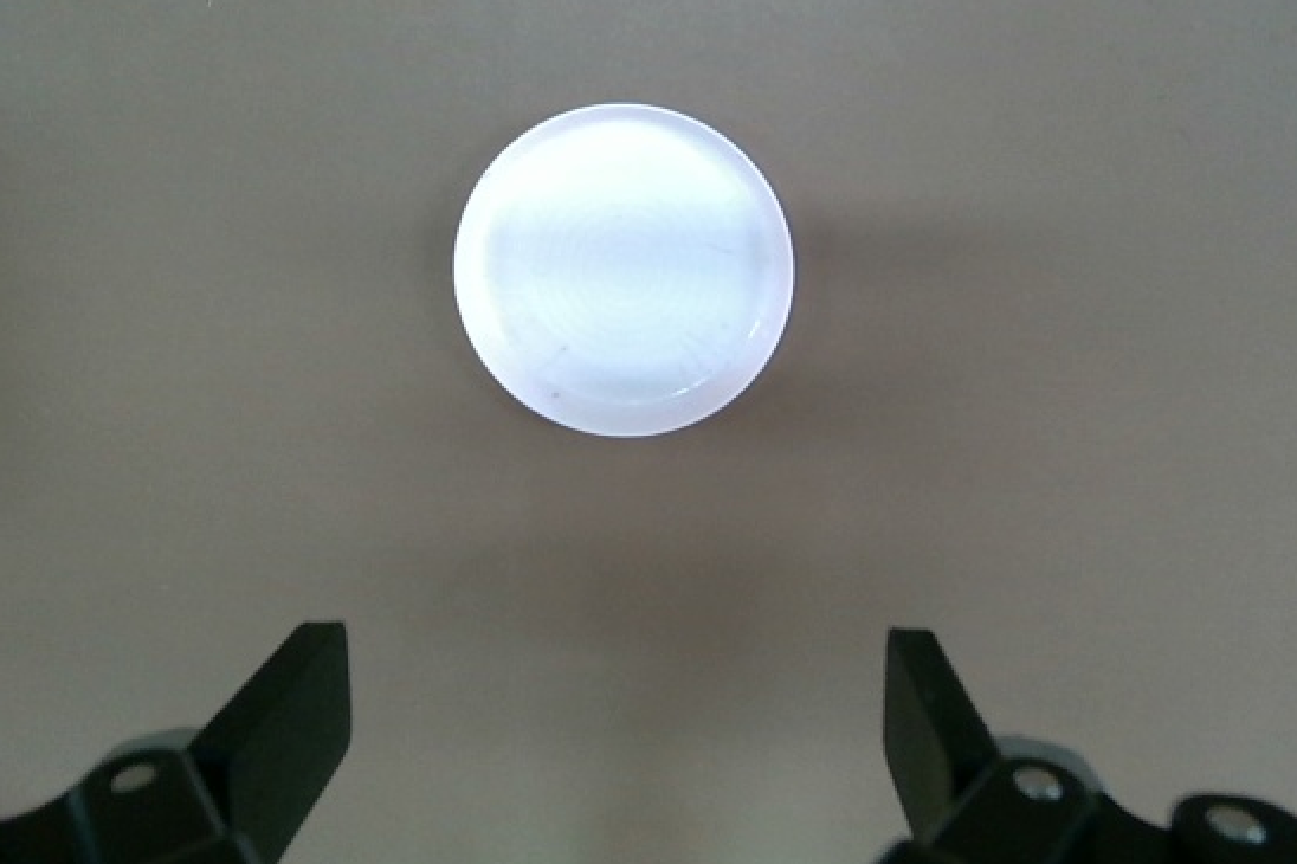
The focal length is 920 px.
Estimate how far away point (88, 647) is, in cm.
57.0
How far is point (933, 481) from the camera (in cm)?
55.0
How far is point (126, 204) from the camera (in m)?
0.506
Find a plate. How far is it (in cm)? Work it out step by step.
Position in the image: (623, 259)
Edge pixels: (455, 271), (791, 271)
Size in pixels = 791 - 455 = 336 px
True size ≈ 18.5 cm
Depth = focal length · true size / size in pixels = 920 · 18.5 / 336 = 50.7 cm
